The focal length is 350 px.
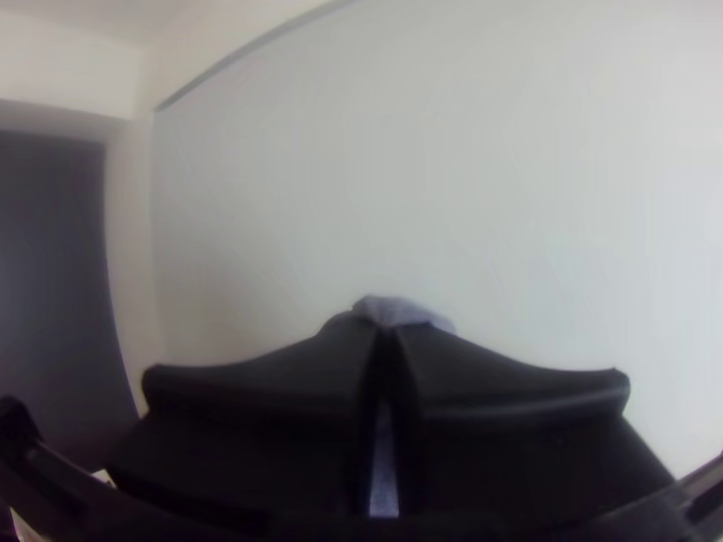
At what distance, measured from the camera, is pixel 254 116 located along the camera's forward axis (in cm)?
75.9

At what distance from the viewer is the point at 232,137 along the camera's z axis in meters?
0.802

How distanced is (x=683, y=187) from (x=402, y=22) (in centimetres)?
61.3

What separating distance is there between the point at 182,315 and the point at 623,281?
1.134 metres

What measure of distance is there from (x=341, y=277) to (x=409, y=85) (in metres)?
0.390

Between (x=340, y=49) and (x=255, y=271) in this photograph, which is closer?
(x=340, y=49)

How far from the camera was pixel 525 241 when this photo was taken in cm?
50.8

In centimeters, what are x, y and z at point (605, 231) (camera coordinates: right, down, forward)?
(38.1, -5.2, 44.3)

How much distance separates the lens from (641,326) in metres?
0.428

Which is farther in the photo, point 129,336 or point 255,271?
point 129,336

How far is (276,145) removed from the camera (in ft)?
2.392

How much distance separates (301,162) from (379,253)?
0.861 ft

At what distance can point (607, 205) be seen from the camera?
436 millimetres

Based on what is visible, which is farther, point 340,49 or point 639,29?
point 340,49

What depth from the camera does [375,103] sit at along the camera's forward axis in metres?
0.604

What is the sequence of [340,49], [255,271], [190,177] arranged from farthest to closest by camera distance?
[190,177] > [255,271] > [340,49]

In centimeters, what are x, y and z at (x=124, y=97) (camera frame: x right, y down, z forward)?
(-106.9, -70.8, 110.4)

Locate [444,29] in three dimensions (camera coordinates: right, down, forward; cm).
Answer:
(15.0, -45.0, 51.7)

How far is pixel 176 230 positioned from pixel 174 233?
0.054 ft

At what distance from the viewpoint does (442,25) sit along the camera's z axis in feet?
1.696

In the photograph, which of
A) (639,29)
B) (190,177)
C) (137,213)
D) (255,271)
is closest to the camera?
(639,29)

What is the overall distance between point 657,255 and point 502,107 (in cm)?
36.3

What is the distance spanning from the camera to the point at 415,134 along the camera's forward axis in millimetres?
574
